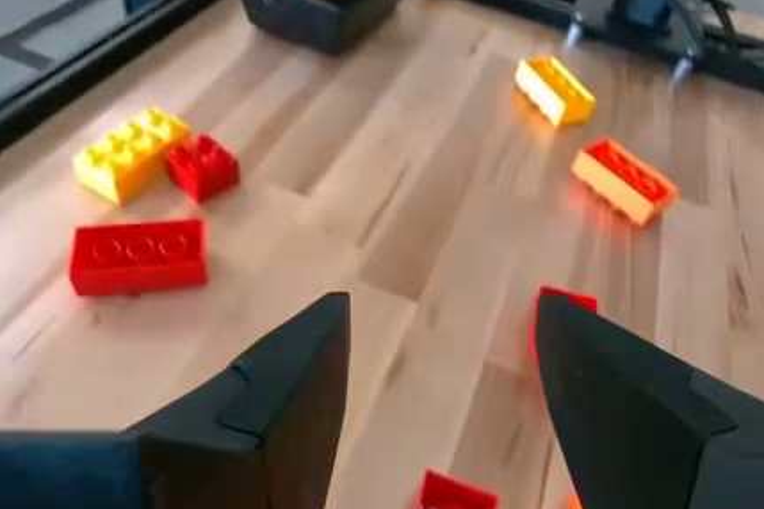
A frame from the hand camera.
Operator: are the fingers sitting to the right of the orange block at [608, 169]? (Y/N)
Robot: N
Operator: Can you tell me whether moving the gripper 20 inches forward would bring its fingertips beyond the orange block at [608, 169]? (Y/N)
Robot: Y
